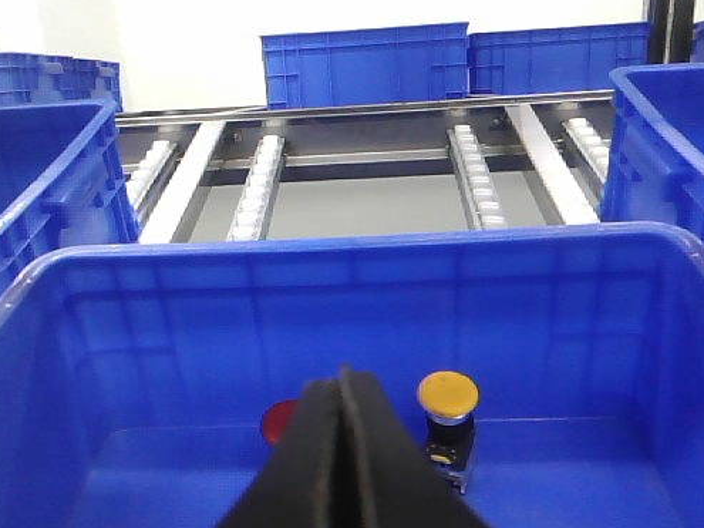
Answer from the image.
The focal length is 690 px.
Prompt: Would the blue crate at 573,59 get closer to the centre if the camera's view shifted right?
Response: Yes.

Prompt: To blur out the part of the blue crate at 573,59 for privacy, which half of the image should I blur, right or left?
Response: Right.

